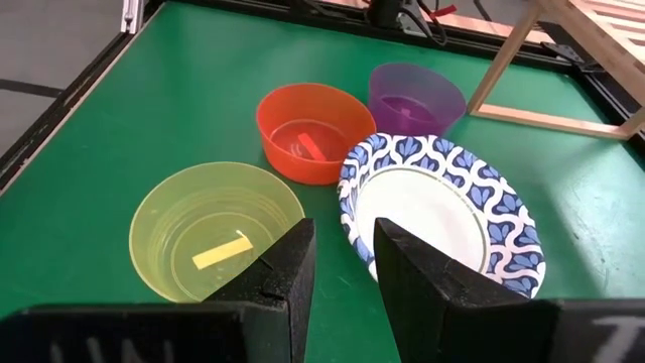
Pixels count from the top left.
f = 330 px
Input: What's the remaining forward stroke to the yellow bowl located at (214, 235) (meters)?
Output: It's 0.142 m.
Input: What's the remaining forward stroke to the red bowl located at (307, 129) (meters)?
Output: It's 0.272 m.
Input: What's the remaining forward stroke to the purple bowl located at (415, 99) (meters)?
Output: It's 0.351 m.
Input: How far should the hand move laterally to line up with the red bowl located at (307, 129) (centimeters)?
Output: About 2.6 cm to the left, I think.
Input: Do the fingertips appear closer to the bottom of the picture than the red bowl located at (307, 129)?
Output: Yes.
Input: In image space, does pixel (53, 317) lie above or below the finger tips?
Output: Pixel (53, 317) appears below the finger tips in the photo.
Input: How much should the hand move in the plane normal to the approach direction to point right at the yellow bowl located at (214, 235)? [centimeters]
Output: It's 9.9 cm to the left and 8.1 cm down.
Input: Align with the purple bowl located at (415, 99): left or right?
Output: Pretty sure it's right.
